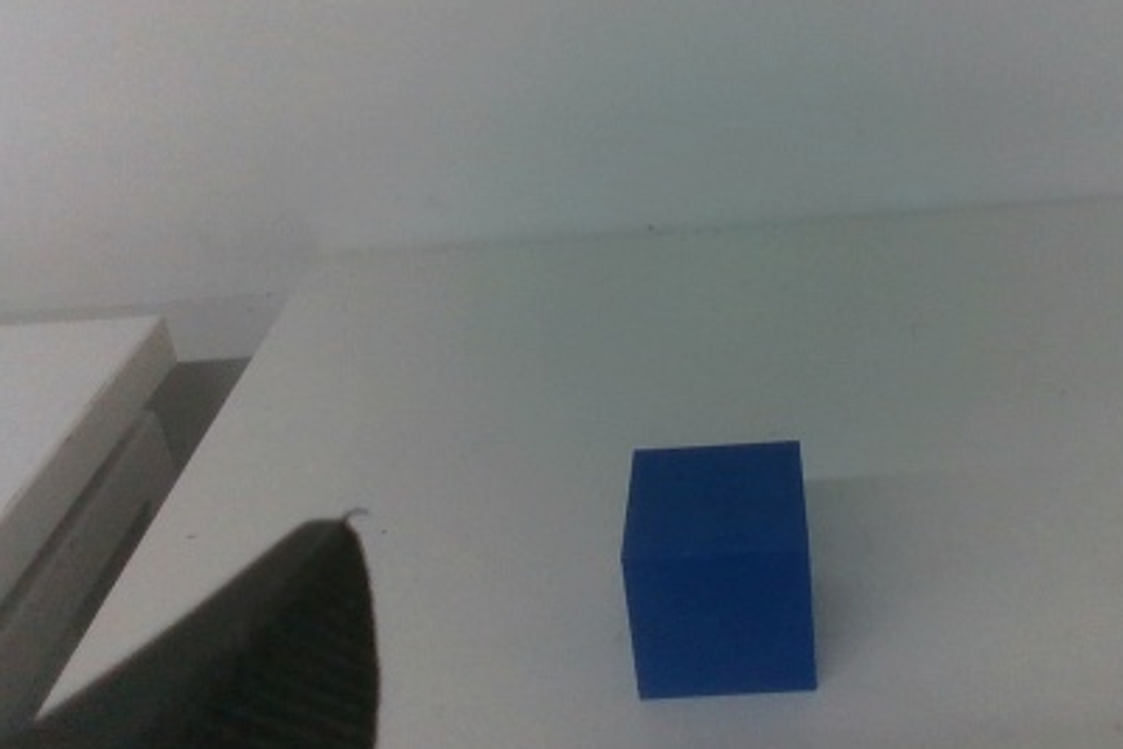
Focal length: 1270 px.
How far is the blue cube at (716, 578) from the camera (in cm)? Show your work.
True size ~ 6.9 cm
Endpoints: (709, 446), (723, 692)
Apparent size = sqrt((723 - 709)**2 + (692 - 446)**2) = 246 px
Depth = focal length * true size / apparent size = 1270 * 6.9 / 246 = 35.6 cm
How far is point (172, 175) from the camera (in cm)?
62.1
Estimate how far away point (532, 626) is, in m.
0.390
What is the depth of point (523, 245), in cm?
63.6
